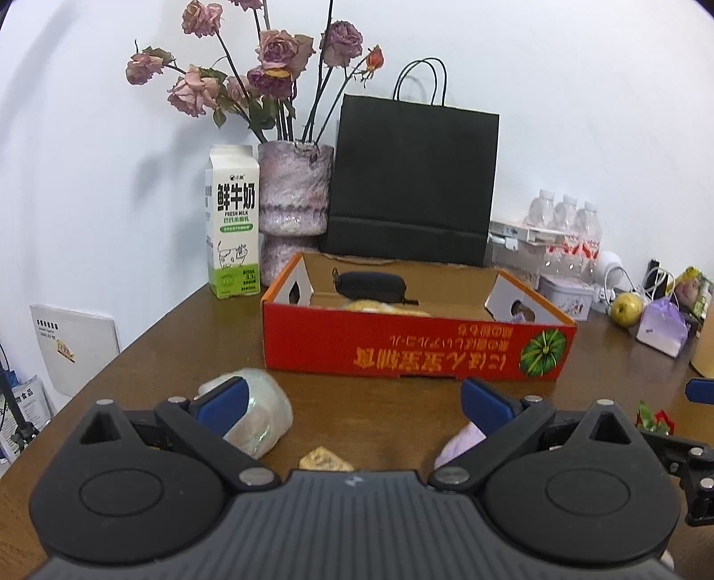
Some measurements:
whats closer to the camera the surface at (487, 127) or the surface at (140, 383) -> The surface at (140, 383)
Nearer to camera: the surface at (525, 303), or the surface at (550, 107)? -> The surface at (525, 303)
distance from camera to the surface at (509, 97)? -> 51.9 centimetres
How far does the camera sit from the surface at (612, 205)? -> 57.5 centimetres
Estimate the camera's range to the surface at (575, 354). -> 38.8 centimetres
